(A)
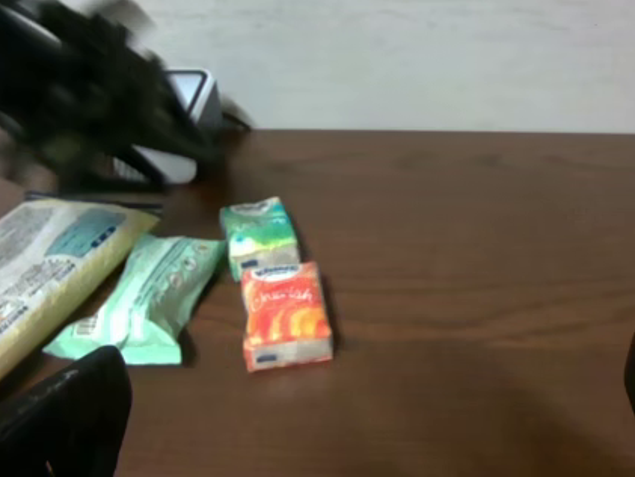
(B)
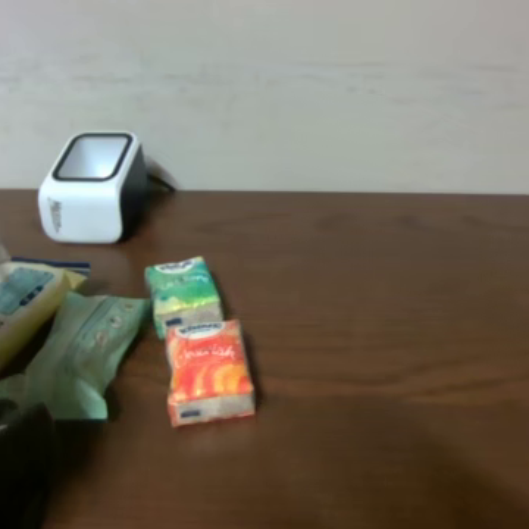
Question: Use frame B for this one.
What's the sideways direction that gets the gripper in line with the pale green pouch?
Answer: left

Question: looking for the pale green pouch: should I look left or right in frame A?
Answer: left

